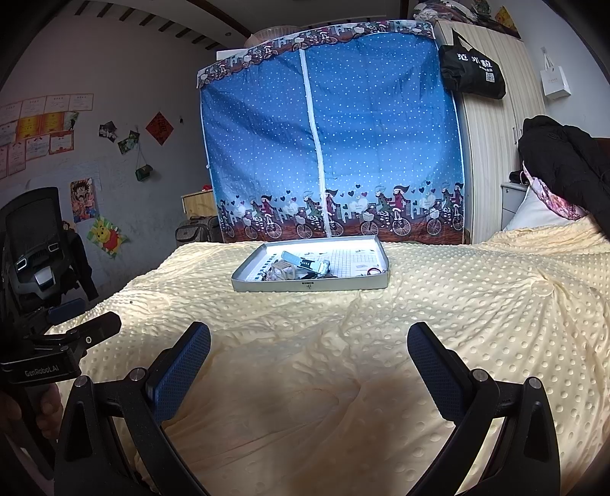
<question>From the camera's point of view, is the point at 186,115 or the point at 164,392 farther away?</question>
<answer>point at 186,115</answer>
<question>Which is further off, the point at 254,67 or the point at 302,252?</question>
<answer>point at 254,67</answer>
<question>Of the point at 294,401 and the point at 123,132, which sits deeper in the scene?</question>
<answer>point at 123,132</answer>
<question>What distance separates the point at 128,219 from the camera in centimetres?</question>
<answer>183.4</answer>
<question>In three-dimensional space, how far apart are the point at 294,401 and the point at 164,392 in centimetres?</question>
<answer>19.5</answer>
